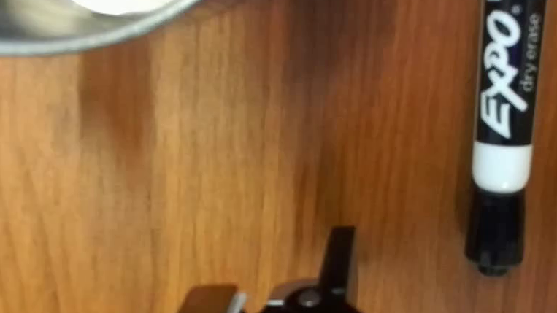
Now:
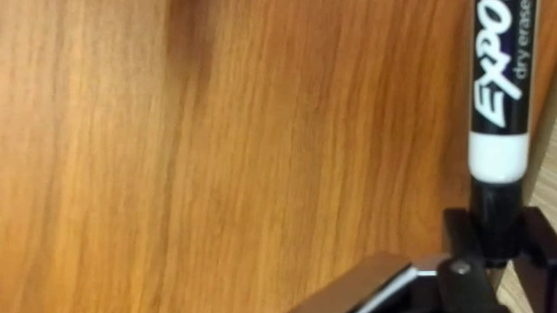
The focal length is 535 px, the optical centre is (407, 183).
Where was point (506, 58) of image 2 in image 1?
moved
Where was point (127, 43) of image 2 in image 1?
[231, 130]
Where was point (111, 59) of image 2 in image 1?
[213, 152]
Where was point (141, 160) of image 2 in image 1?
[255, 272]
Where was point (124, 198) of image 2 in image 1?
out of view
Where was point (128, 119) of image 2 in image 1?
[237, 223]
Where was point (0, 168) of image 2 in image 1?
[91, 296]
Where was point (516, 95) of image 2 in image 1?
moved
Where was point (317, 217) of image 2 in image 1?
out of view
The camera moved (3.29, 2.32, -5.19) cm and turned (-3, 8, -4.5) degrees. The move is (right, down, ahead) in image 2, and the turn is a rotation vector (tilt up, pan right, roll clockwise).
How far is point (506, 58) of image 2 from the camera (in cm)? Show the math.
In image 1: it moved, so can't triangulate
Depth: about 13.8 cm
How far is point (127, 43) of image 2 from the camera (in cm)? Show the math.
In image 1: (231, 130)
Lens distortion: small
Corrected for the turn = (231, 130) rotated by (3, -8, 4.5) degrees = (148, 80)
Parallax in y = 80 - 43 = 37 px
Pixels from centre = 80 - 183 = -103 px
Depth = (focal length * move down - pixels from centre * move ahead) / parallax = (535 * 2.32 - (-103) * (-5.19)) / 37 = (1241.2 - 534.57) / 37 = 706.63 / 37 = 19.1 cm
